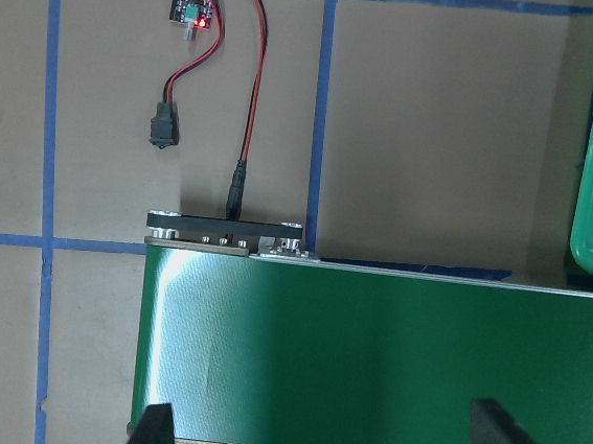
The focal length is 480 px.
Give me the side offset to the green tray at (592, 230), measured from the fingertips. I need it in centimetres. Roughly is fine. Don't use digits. right by twenty-seven centimetres
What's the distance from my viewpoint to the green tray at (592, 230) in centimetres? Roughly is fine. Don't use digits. forty-three centimetres
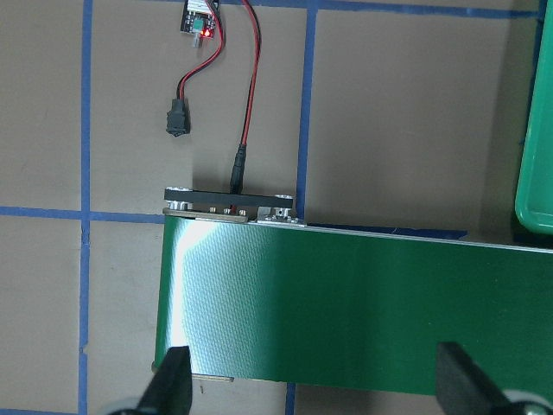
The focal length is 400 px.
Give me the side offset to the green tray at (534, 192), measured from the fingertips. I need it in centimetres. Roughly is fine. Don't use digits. right by twenty-six centimetres
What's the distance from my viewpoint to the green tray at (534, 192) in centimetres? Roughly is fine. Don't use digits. forty-three centimetres
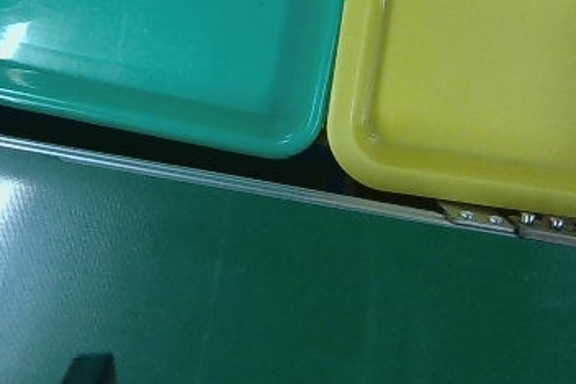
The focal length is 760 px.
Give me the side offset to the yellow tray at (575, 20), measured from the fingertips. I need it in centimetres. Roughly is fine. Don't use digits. right by fifteen centimetres
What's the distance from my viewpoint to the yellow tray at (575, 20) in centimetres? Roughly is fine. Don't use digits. forty-four centimetres
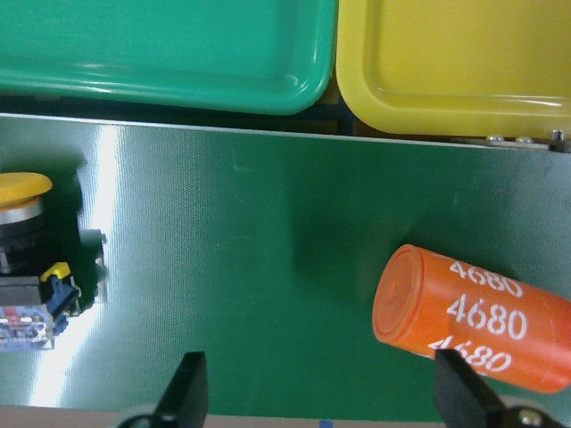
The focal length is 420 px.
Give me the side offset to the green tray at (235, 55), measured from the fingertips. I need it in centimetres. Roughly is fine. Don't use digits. left by four centimetres
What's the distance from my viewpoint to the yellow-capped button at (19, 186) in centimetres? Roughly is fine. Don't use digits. seventeen centimetres
